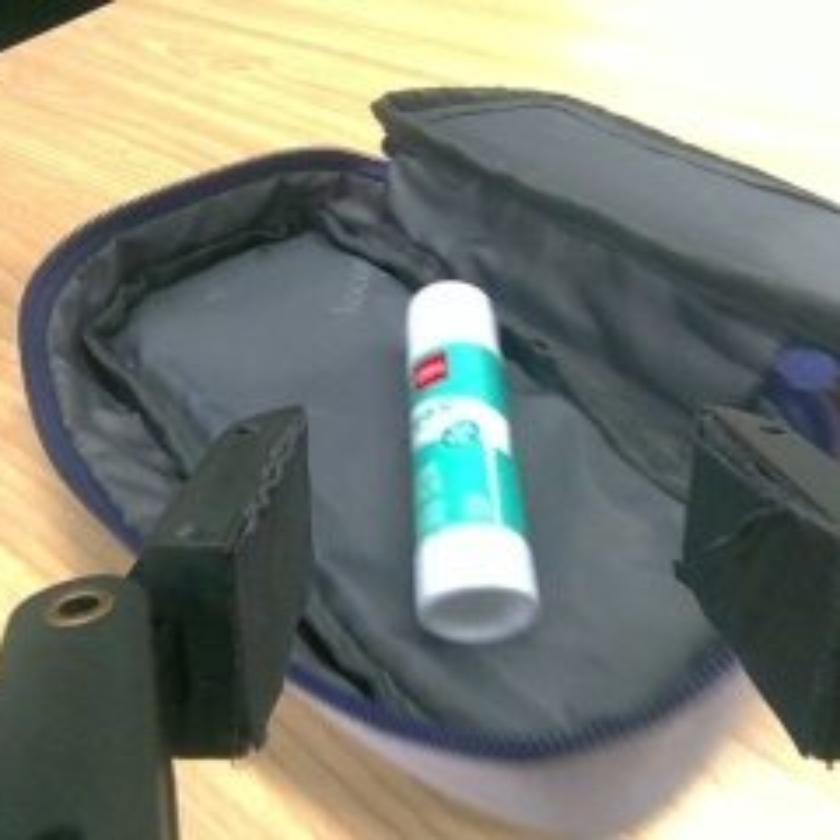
Edge to edge, how wide is the glue stick, in centimetres? Roughly is fine.
Answer:
2 centimetres
Distance from the glue stick at (477, 572) to the pencil case at (698, 288), in centimetres? Roughly is fine.
Answer:
9 centimetres
If I'm looking through this camera, how far away is the glue stick, in centimetres? Roughly is fine.
Answer:
15 centimetres
